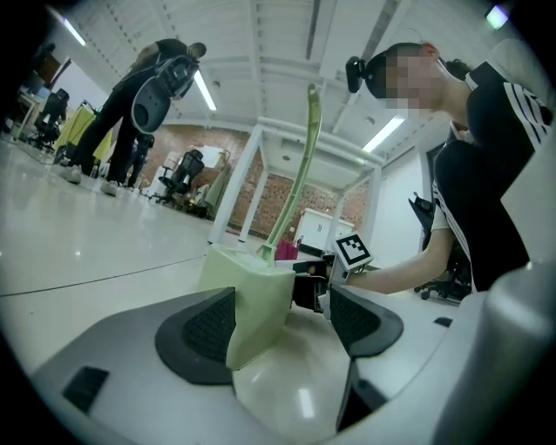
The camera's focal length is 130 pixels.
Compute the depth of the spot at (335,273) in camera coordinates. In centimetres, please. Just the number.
20

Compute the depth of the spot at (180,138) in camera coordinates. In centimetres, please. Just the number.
305

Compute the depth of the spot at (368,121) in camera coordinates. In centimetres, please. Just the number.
173

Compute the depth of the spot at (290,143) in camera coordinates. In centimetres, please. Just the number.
71

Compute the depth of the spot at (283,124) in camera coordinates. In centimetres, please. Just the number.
64

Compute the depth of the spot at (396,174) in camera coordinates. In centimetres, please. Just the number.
234

